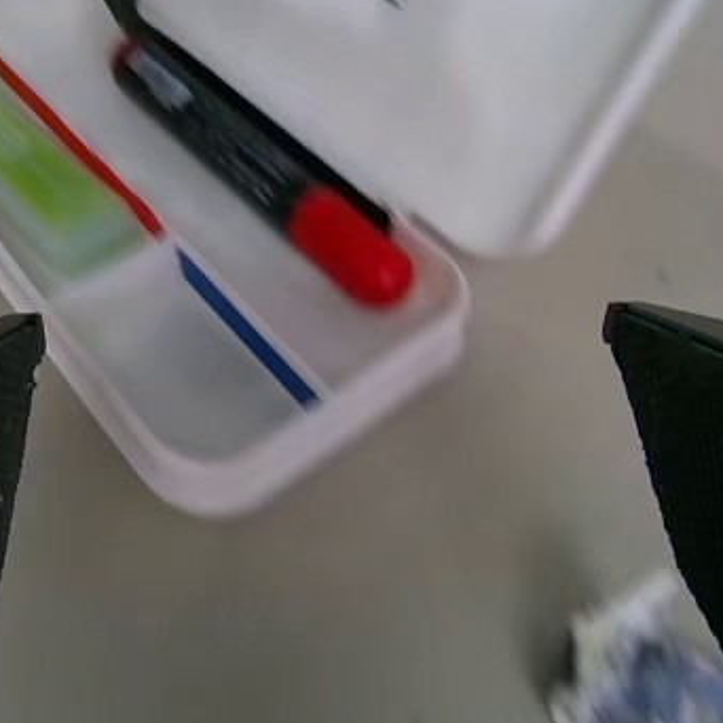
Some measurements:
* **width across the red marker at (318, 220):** 1.6 cm.
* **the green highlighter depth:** 23.3 cm.
